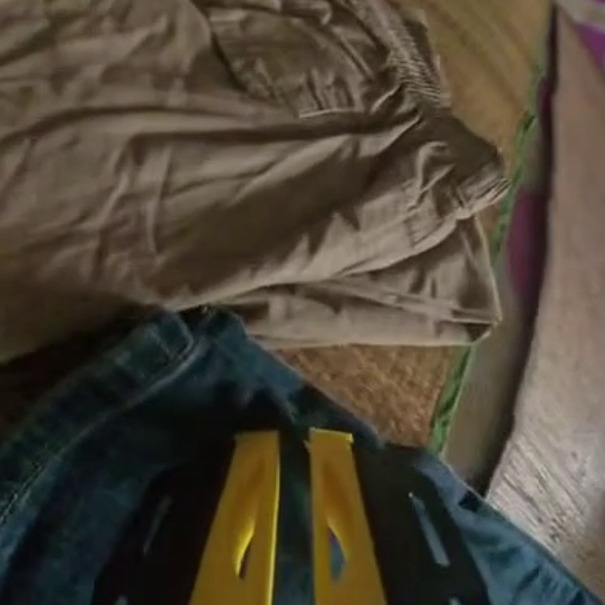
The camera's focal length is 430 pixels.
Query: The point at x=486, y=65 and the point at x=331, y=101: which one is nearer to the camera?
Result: the point at x=331, y=101
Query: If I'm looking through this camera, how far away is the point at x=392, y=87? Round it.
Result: approx. 27 centimeters
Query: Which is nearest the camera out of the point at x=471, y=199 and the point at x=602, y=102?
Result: the point at x=471, y=199
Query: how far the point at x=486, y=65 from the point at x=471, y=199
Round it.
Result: approx. 30 centimeters
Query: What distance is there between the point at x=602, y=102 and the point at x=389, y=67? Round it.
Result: approx. 103 centimeters
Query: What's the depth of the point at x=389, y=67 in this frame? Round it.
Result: approx. 28 centimeters
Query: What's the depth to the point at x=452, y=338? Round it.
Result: approx. 28 centimeters
